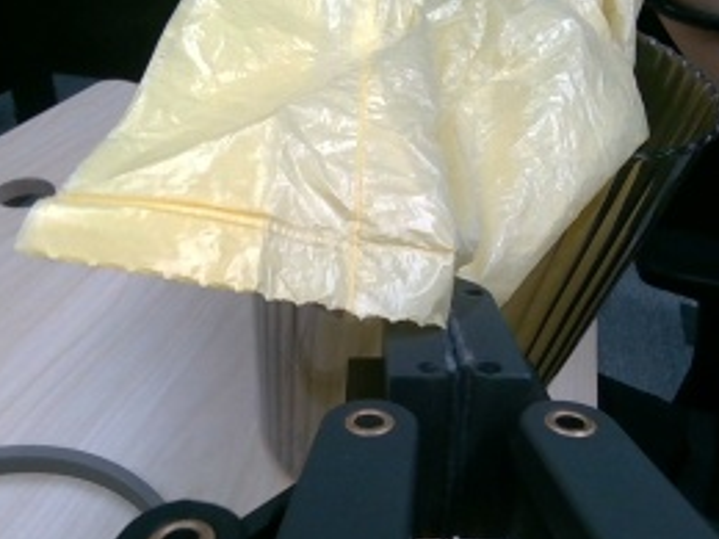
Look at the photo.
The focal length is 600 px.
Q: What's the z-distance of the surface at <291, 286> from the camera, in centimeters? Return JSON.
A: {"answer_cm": 10}
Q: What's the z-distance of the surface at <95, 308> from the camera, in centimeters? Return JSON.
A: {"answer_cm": 45}
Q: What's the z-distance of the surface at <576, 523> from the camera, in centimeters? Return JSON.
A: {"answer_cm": 6}
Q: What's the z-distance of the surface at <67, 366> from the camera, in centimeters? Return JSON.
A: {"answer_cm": 41}
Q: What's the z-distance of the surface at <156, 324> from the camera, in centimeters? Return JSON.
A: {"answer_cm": 45}
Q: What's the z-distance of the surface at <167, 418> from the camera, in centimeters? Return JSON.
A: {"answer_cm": 38}
